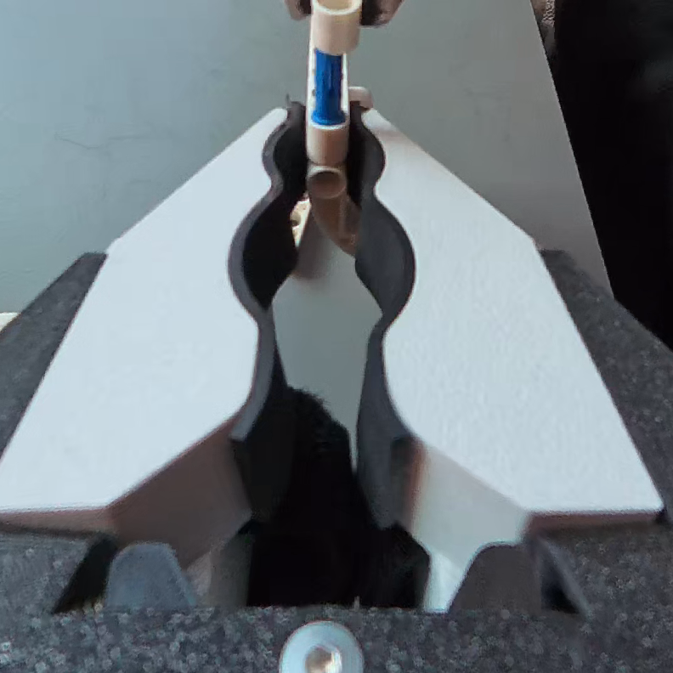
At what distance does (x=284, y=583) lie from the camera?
6.53 inches

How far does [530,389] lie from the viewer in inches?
3.13

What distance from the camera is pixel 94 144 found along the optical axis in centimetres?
18.8

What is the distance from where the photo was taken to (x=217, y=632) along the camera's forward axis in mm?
58

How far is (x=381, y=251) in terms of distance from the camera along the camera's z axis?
0.339ft

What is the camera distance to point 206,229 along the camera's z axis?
0.10m

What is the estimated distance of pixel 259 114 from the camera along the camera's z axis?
19.6 cm
